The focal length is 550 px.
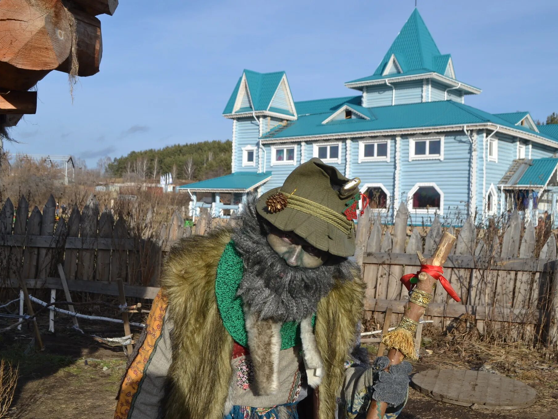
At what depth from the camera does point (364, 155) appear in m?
26.0

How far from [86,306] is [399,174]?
60.3 feet

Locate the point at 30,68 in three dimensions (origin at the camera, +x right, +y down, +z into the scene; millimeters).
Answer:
(-1162, -659, 2612)

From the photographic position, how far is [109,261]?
8.50 metres

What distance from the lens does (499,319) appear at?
285 inches

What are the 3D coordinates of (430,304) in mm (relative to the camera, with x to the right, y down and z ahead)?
(2088, 1308, 7564)

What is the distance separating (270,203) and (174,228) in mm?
6570

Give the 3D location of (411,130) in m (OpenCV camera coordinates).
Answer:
(5.70, -3.41, 23.67)

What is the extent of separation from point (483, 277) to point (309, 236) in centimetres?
601

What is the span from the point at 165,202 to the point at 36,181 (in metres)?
8.29

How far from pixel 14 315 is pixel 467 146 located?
20357mm

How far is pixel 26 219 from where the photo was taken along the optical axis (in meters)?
8.42

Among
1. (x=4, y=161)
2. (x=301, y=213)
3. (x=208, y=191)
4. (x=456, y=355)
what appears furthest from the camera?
(x=208, y=191)

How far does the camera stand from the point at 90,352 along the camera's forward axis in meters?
6.85

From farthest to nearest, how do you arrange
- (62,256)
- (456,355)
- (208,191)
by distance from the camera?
(208,191), (62,256), (456,355)

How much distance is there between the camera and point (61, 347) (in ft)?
22.5

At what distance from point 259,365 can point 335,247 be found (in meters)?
0.55

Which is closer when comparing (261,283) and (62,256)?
(261,283)

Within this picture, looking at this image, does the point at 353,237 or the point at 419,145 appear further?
the point at 419,145

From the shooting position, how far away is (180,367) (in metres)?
2.13

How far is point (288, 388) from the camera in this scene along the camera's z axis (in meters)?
2.33

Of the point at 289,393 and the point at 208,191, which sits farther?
the point at 208,191

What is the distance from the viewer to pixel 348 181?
2217 mm
